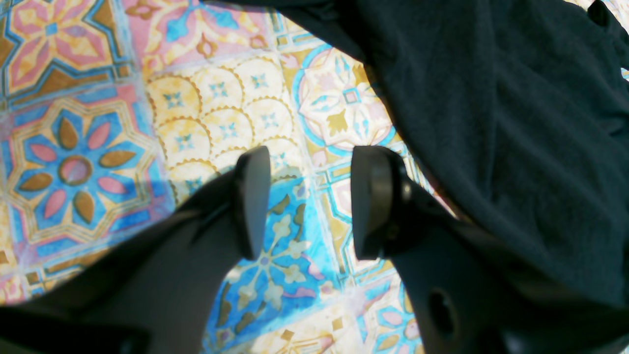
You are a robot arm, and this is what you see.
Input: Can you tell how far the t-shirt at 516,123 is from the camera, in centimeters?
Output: 22.5 cm, roughly.
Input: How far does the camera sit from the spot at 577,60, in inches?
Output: Estimated at 9.3 in.
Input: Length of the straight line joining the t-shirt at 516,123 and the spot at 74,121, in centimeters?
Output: Straight line: 32.3 cm.
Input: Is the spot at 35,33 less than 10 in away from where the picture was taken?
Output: Yes
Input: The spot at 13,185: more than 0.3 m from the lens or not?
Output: No
